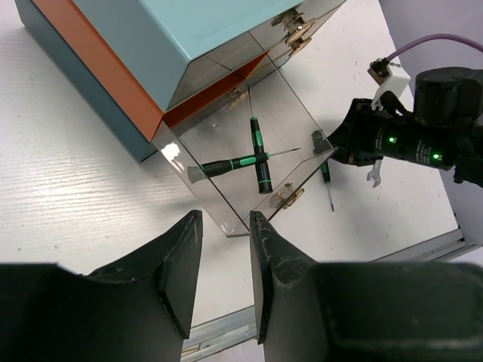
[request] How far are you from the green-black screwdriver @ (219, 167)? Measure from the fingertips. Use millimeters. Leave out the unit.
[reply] 182
